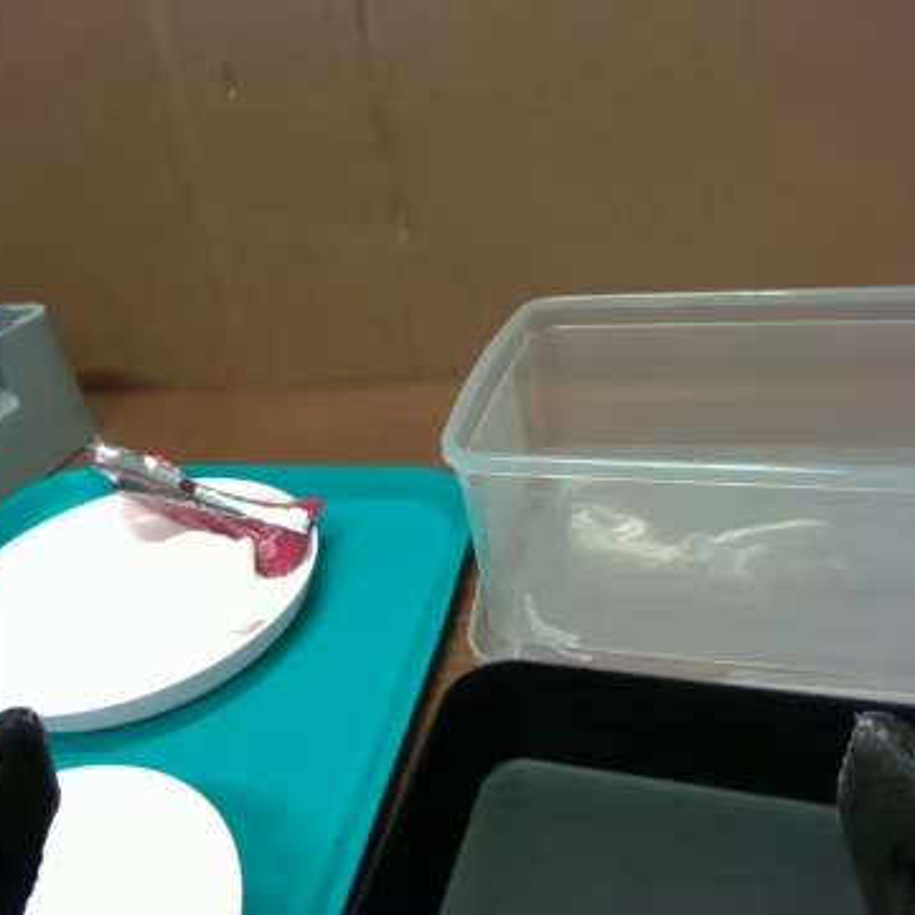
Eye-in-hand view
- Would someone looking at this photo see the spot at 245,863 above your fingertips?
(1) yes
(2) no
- 2
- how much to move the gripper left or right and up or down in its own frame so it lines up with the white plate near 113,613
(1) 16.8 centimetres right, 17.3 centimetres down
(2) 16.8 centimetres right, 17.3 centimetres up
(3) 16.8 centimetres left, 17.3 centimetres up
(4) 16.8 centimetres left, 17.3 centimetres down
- 4
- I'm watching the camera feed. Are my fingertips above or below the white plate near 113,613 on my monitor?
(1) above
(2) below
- 2
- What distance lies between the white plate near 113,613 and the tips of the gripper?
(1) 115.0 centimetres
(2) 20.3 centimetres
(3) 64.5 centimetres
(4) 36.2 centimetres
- 4
